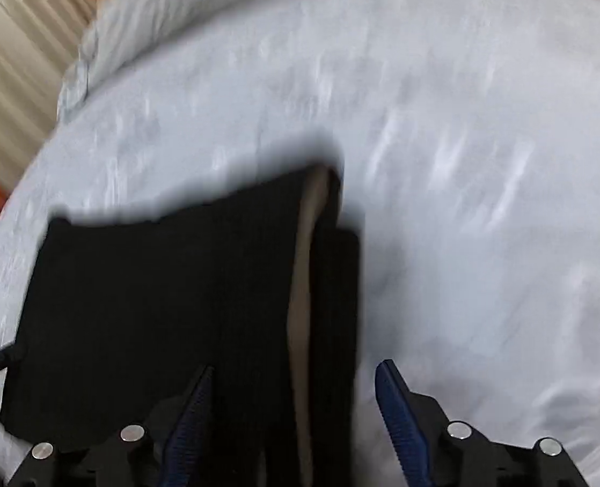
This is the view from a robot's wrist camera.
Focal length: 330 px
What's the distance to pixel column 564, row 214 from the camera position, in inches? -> About 6.3 in.
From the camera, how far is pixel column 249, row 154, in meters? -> It's roughly 0.290 m from the lens.
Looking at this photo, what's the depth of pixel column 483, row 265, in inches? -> It's about 6.4 in away.
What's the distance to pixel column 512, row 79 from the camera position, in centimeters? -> Its depth is about 24.6 cm.
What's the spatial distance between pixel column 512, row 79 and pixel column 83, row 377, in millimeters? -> About 435 mm apart.
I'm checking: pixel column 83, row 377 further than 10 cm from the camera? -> yes
